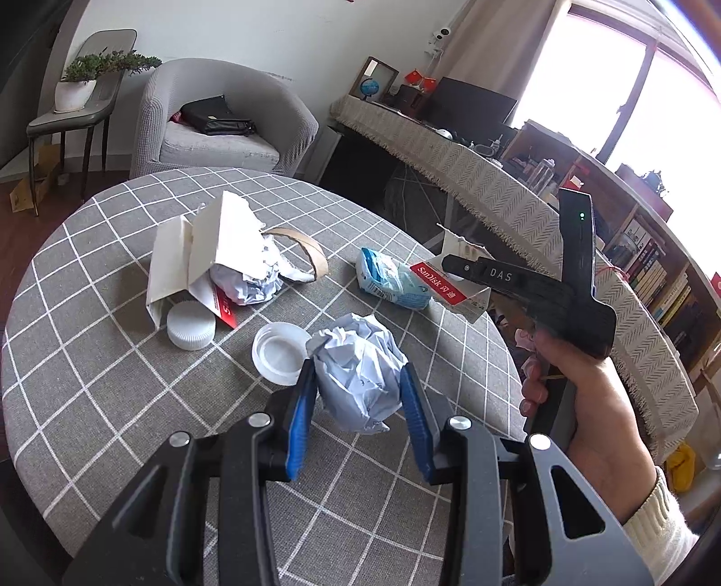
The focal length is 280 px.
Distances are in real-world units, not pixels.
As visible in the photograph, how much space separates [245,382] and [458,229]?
120.5cm

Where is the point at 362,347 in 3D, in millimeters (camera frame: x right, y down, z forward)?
(2, 21, 117)

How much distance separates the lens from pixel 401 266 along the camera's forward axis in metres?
0.287

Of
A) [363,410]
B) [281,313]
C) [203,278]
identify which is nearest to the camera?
[363,410]

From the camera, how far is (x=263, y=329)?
16.1cm

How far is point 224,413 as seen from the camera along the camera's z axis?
0.121 meters

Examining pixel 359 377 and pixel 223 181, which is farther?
pixel 223 181

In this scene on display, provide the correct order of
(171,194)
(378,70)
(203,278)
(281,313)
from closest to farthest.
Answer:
1. (203,278)
2. (281,313)
3. (171,194)
4. (378,70)

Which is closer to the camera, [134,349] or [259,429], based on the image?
[259,429]

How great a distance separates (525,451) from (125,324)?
0.198m

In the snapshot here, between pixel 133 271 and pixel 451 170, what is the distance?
38.90 inches

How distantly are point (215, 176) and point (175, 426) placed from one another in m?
0.294

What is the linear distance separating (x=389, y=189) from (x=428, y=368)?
1.689 meters

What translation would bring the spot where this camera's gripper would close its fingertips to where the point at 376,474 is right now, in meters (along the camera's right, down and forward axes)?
(0.011, 0.063, 0.002)

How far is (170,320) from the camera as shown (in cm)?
13.1

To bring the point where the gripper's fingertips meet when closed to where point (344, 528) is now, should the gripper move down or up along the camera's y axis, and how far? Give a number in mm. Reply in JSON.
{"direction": "down", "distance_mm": 78}

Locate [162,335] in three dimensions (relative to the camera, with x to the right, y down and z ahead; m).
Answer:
(-0.114, 0.021, 0.131)

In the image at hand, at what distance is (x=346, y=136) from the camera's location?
1.330m

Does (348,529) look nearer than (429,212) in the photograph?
Yes

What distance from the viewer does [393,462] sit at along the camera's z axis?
0.142 meters

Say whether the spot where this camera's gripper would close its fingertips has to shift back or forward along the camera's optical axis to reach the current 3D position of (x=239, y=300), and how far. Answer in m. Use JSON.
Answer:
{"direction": "forward", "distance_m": 0.031}

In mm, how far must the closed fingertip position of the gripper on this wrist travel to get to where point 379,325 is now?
24

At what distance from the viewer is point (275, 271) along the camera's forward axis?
0.178m

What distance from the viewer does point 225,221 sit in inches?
5.48

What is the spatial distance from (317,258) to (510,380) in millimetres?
234

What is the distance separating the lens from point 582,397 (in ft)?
0.428

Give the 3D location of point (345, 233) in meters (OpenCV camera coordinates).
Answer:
(-0.015, -0.077, 0.324)
